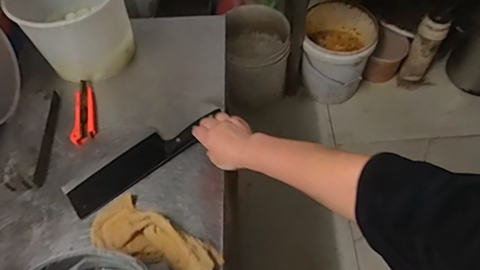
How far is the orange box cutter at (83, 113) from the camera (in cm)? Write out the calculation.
Opposite edges: (90, 82), (81, 145)
True span across the view ≈ 12.5 cm
Apparent span = √((90 − 81)² + (145 − 82)²) = 64 px
Focal length ≈ 400 px
Depth = focal length × true span ÷ apparent span = 400 × 12.5 ÷ 64 = 78.1 cm
